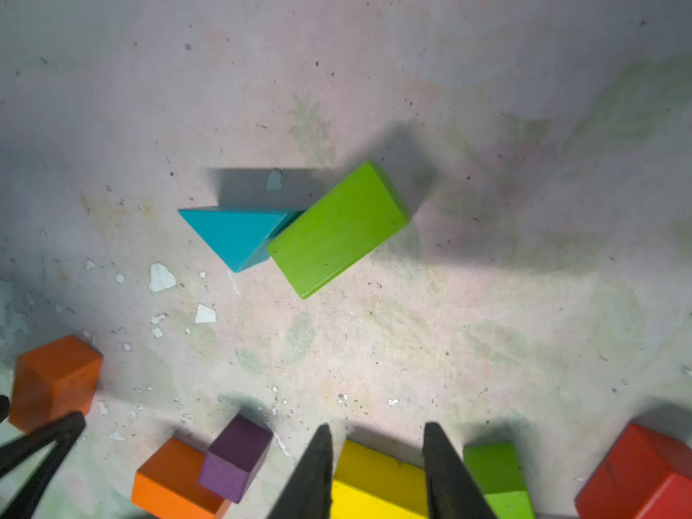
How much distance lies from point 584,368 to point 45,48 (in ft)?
1.106

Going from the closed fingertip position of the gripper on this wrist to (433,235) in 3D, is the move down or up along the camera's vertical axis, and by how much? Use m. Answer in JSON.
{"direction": "up", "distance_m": 0.063}

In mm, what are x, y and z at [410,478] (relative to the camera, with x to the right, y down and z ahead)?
(40, 123, 171)

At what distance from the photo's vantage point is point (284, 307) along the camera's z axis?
0.178m

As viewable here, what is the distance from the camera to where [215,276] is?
186 mm

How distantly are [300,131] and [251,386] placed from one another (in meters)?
0.152

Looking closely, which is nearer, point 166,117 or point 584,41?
point 584,41

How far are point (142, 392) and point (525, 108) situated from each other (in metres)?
0.291

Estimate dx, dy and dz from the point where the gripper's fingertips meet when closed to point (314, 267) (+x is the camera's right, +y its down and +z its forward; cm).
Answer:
(-2.2, -4.9, 4.0)

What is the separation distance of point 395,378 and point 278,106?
0.153m

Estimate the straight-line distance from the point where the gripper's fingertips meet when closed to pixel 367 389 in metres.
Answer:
0.085

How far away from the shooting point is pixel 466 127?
0.132m

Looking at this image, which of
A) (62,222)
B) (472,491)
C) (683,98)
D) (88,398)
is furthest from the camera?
(88,398)

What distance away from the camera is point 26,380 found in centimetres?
19.5

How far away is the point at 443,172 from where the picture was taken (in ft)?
0.455

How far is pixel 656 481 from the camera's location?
4.68 inches

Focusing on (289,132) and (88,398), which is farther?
(88,398)

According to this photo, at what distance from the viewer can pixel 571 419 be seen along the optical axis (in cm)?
14.8

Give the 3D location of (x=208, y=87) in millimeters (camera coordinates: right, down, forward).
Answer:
(-71, -84, 160)

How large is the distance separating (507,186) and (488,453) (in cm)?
13.8

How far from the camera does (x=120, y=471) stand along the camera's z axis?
0.826ft

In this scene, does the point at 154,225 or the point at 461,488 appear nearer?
the point at 461,488

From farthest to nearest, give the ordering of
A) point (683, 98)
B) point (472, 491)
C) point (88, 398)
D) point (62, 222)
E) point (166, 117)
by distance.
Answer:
point (88, 398), point (62, 222), point (166, 117), point (683, 98), point (472, 491)

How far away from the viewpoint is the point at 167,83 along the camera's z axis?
16.6 centimetres

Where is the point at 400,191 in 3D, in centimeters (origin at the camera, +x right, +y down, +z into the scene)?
(2.8, -3.2, 14.6)

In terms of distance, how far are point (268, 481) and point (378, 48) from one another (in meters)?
0.262

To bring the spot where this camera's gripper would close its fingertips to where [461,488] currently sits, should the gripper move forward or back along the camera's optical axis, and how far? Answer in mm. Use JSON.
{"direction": "back", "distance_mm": 31}
